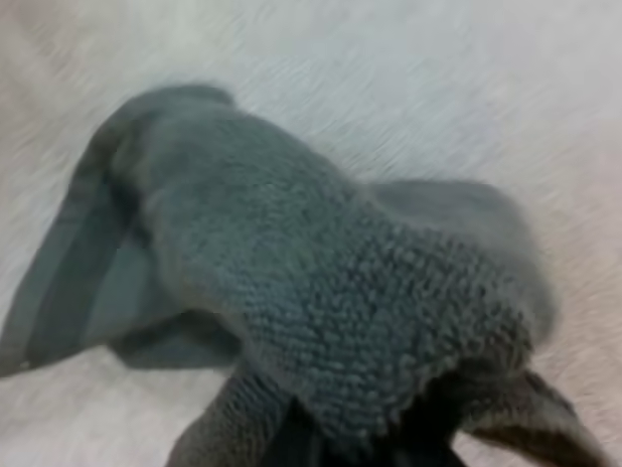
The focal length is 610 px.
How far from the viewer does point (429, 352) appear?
113 mm

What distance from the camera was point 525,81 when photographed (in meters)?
0.414

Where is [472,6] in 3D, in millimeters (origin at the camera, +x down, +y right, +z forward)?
(-154, 109, 419)

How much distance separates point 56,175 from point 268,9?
0.595 ft

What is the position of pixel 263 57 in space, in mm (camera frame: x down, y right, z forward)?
(-120, -33, 423)

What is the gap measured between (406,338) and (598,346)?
0.332 meters

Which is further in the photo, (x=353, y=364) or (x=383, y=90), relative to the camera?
(x=383, y=90)

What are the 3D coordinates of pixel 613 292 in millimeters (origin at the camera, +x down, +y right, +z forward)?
(38, 196, 399)

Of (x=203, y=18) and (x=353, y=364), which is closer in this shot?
(x=353, y=364)

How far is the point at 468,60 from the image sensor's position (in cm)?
41.7

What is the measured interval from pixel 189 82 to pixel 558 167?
25.4 centimetres

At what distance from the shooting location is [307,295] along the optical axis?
126mm

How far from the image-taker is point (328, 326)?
11.9cm

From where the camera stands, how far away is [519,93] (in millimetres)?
414

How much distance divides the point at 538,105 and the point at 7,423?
0.401 meters

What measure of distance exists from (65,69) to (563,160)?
1.122ft

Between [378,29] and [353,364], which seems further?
[378,29]

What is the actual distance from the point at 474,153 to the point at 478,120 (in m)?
0.023

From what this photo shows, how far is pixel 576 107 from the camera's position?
41.1 centimetres

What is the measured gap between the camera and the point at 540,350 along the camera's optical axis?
1.293 feet

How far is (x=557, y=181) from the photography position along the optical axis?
0.408 metres
